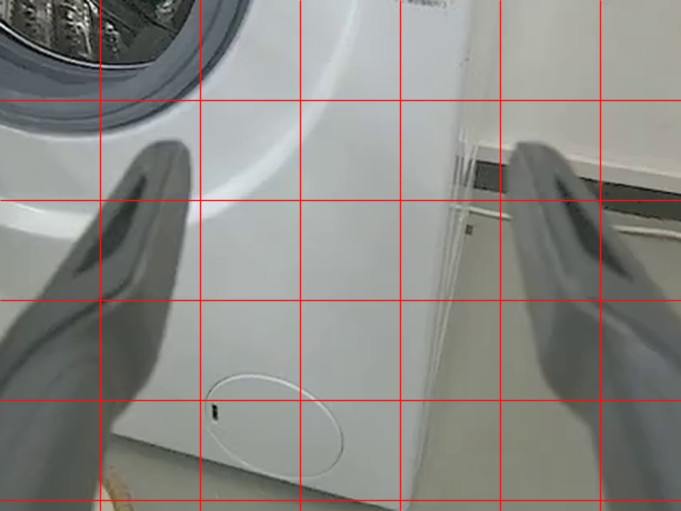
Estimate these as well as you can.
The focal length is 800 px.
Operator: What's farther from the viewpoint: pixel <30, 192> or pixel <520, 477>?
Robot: pixel <520, 477>
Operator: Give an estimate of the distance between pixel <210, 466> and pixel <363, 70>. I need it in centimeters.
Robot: about 41.5 cm
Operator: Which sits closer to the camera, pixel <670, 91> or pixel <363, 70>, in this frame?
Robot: pixel <363, 70>
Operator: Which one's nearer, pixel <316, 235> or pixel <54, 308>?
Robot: pixel <54, 308>
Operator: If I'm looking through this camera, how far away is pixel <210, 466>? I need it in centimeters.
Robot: about 72.2 cm
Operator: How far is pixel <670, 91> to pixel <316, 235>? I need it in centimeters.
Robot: about 61.4 cm
